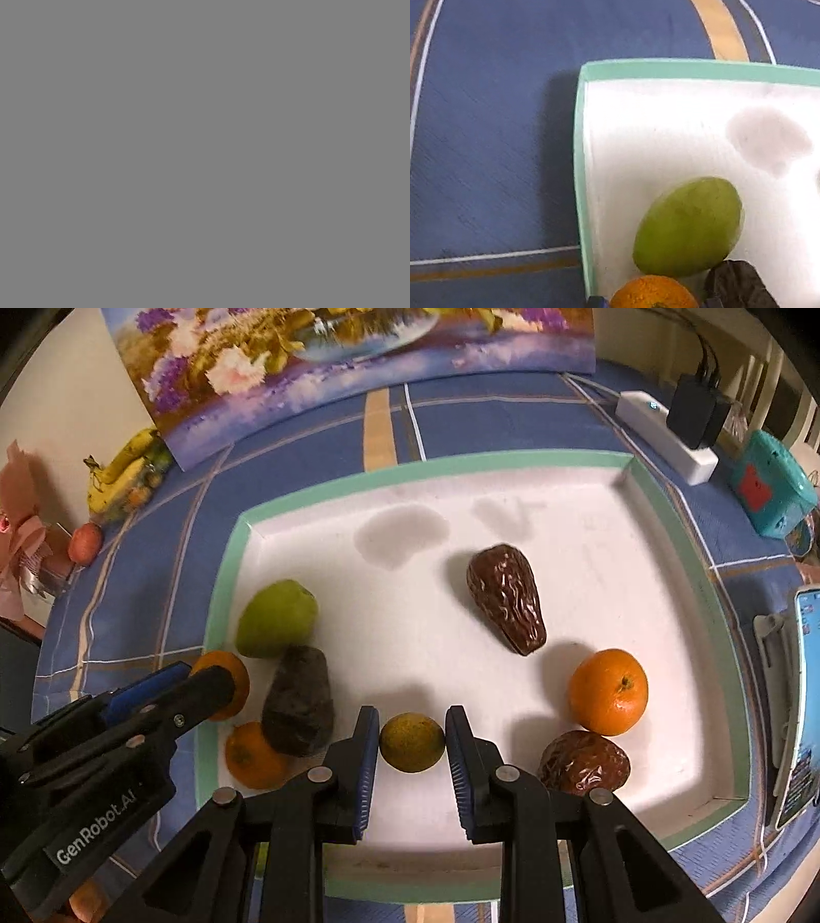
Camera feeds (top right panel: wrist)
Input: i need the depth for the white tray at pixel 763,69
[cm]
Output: About 20.1 cm.
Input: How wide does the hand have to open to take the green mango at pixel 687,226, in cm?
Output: That'd be about 3.6 cm.
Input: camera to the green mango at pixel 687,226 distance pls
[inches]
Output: Around 5.6 in.
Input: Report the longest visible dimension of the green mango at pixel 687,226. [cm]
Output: Around 5.2 cm long.
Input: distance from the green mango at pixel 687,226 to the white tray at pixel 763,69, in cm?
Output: Best guess: 12.0 cm.
